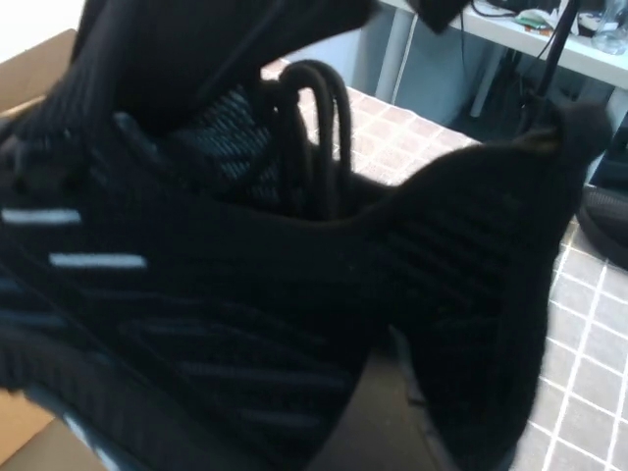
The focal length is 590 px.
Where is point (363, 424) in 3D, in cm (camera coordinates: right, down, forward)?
(0.7, 2.2, 7.5)

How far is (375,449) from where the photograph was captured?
0.068m

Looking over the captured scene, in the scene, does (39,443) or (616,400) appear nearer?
(39,443)

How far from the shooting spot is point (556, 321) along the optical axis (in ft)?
1.533

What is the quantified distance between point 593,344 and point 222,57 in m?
0.403

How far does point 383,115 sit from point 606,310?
0.294 meters

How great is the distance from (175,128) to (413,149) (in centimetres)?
45.8

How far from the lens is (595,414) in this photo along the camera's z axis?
0.404 metres

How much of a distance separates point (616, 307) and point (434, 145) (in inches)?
8.95

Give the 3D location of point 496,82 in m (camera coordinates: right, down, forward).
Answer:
(0.656, -0.590, 2.131)

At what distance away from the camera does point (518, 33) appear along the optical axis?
111.4cm

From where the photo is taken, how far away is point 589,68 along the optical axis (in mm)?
1025

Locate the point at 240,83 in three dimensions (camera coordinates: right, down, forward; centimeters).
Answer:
(-1.8, -4.2, 15.3)

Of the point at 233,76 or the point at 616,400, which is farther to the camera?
the point at 616,400

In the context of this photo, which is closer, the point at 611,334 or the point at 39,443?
the point at 39,443

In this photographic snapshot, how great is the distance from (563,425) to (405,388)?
0.359 meters

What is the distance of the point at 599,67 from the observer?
1.016 m

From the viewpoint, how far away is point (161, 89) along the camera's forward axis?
0.153 meters

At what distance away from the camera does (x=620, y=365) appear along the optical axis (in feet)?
1.446

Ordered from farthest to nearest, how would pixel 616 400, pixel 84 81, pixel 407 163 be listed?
pixel 407 163, pixel 616 400, pixel 84 81

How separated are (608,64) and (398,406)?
109.7 centimetres

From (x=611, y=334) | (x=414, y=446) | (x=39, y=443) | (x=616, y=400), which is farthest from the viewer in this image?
(x=611, y=334)

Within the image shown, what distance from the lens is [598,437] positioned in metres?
0.391
